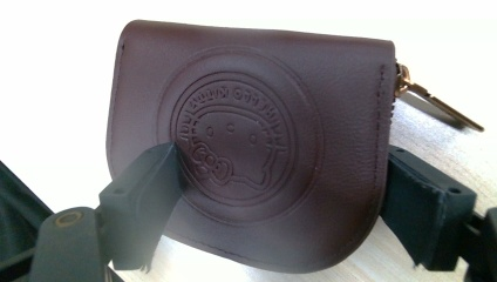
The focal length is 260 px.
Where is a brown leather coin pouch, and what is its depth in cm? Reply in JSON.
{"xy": [267, 101], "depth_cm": 8.3}
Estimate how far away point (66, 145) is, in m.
0.152
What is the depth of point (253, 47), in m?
0.081
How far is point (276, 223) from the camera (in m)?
0.091
